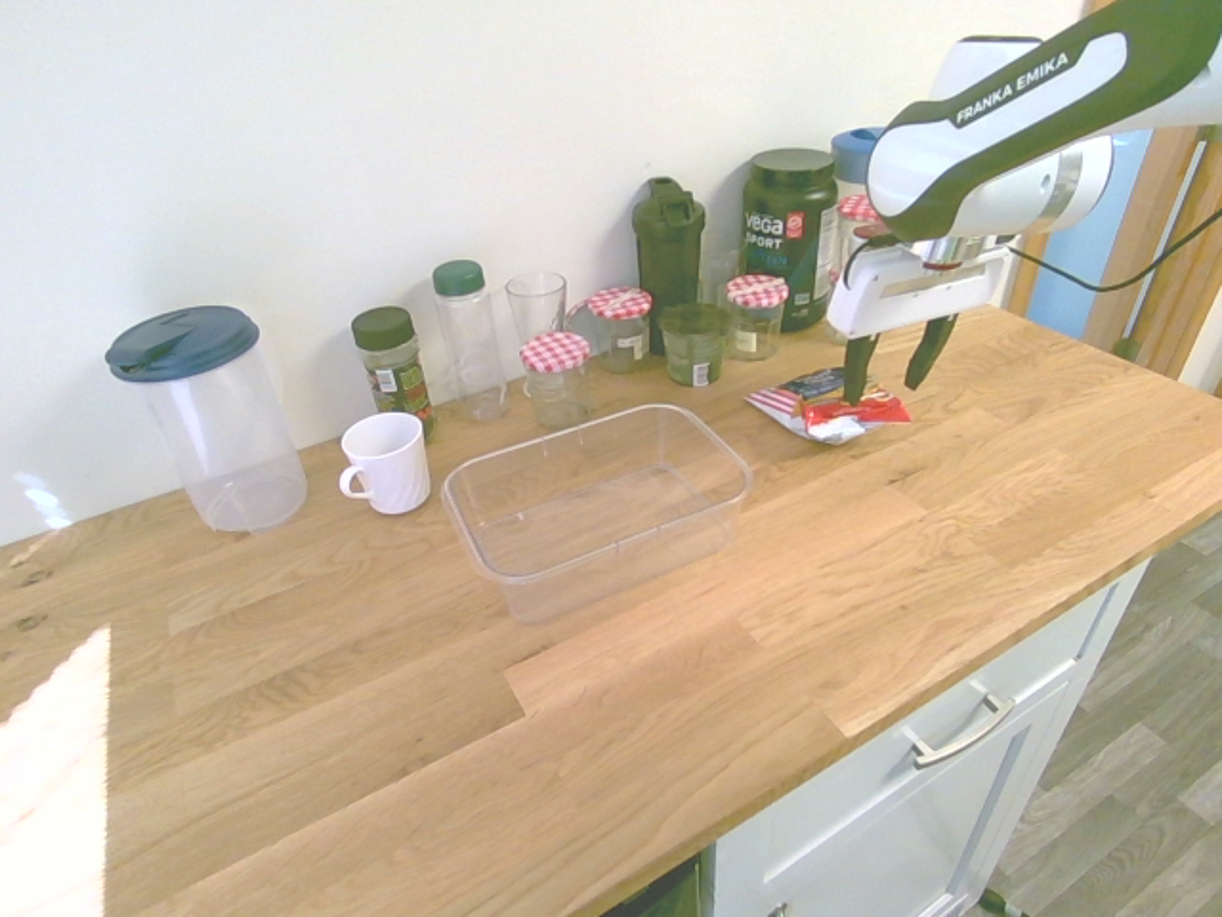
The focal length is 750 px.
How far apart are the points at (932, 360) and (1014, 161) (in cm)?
35.8
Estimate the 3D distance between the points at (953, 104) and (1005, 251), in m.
0.271
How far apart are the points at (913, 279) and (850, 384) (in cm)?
12.6
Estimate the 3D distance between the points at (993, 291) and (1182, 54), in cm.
40.8
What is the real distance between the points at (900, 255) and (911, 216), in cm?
15.1
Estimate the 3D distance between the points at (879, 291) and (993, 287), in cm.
15.7
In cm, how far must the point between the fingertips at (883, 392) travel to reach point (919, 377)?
4.3
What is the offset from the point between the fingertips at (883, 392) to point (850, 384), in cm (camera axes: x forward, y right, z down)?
-3.1, -4.5, -0.5
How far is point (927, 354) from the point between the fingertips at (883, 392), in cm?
5.9
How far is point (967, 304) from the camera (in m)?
0.765
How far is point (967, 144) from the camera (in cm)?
49.6
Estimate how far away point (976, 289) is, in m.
0.758
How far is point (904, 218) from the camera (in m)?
0.556
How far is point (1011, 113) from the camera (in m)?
0.464
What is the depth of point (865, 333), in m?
0.724
